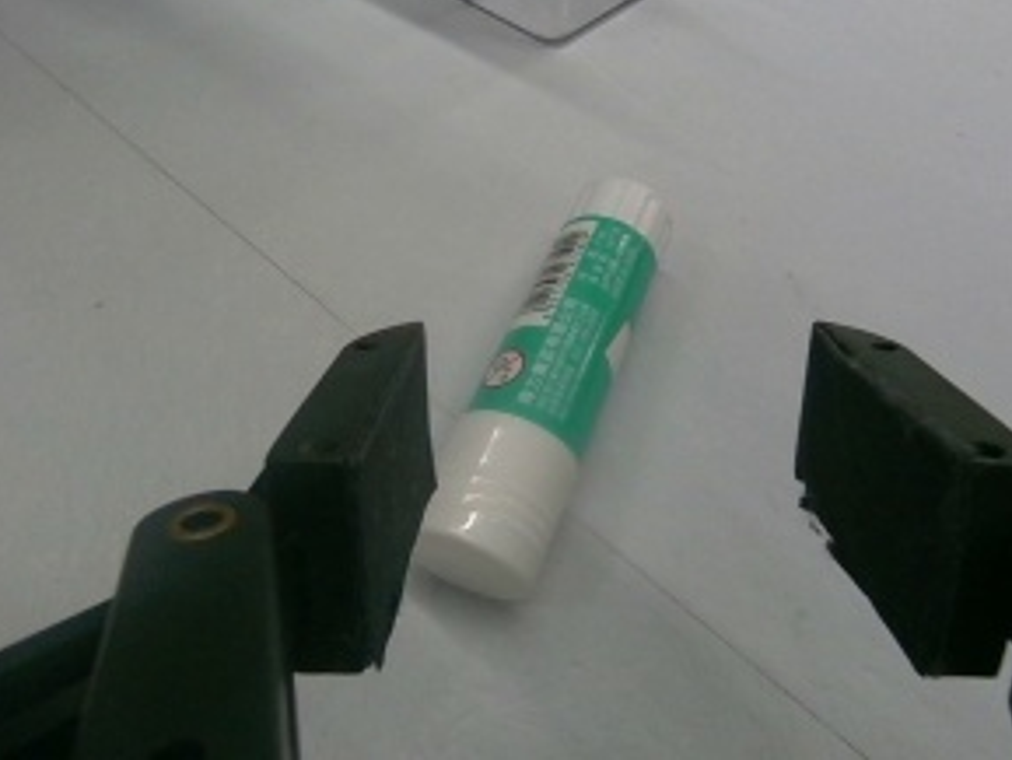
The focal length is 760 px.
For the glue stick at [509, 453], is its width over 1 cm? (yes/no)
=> yes
